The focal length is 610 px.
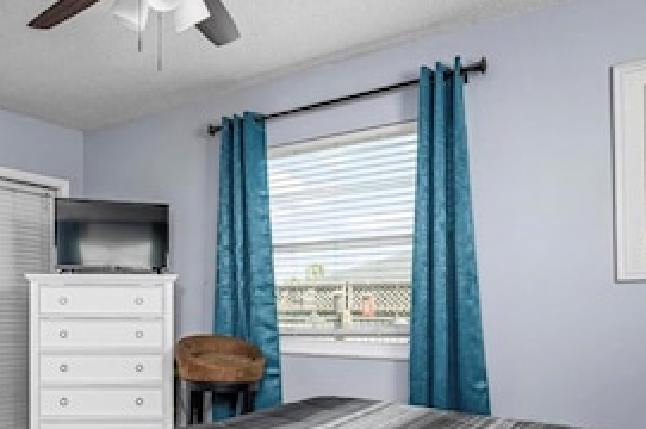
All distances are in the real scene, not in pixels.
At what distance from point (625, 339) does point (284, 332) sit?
1.70m

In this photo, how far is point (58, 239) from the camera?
12.8ft

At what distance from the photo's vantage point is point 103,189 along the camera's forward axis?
466 cm

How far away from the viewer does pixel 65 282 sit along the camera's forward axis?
11.6 ft

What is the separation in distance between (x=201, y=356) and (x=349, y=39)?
6.45 ft

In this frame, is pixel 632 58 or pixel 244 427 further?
pixel 632 58

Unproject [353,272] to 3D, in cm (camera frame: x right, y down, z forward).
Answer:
(14, 36, 373)

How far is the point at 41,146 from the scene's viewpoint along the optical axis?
4471mm

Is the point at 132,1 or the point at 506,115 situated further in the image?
the point at 506,115

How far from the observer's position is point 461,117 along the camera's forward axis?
3477mm

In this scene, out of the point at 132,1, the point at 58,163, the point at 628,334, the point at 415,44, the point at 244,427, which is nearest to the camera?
the point at 244,427

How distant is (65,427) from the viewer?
3328 millimetres

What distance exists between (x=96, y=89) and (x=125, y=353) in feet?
5.79

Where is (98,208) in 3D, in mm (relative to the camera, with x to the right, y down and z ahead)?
(-1547, -53, 4012)

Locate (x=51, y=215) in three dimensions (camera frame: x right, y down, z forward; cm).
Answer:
(-218, -1, 458)

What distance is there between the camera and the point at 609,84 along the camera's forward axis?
3316 mm

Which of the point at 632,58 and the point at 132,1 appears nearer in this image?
the point at 132,1

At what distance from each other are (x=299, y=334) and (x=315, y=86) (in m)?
1.51

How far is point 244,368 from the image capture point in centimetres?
348

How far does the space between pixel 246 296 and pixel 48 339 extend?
4.20 feet

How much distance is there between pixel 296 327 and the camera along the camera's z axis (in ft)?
12.5

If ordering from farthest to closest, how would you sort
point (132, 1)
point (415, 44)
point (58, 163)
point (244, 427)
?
point (58, 163), point (415, 44), point (132, 1), point (244, 427)

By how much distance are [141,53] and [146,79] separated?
39 cm
